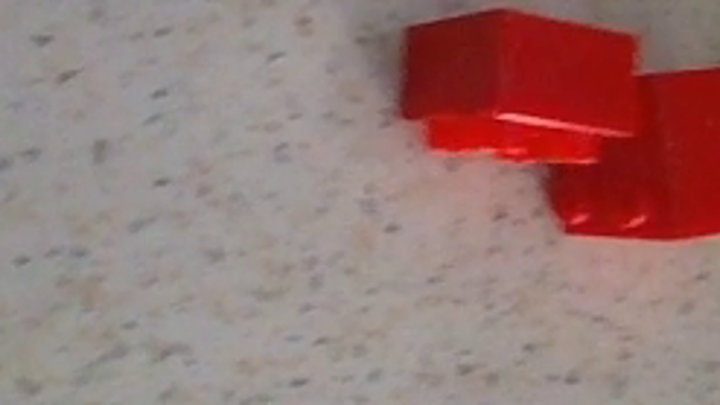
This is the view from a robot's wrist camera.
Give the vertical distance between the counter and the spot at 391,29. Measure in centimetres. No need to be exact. around 0 centimeters
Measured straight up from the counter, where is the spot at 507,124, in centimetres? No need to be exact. around 3 centimeters
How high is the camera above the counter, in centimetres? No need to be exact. around 19 centimeters
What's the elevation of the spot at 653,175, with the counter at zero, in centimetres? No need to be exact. around 3 centimeters
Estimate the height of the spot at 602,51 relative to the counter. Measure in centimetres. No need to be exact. around 3 centimeters
